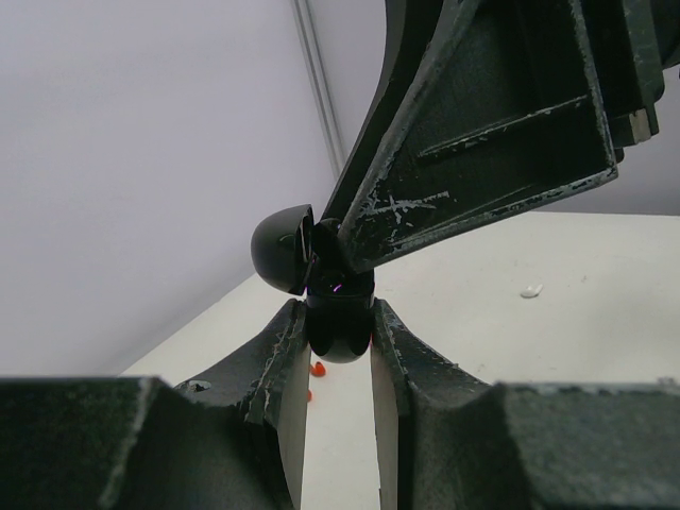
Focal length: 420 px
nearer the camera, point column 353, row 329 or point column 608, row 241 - Point column 353, row 329.
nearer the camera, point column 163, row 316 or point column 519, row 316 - Point column 519, row 316.
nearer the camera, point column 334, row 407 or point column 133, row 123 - Point column 334, row 407.
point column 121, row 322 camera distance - 62.6 centimetres.
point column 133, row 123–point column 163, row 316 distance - 30.2 centimetres.
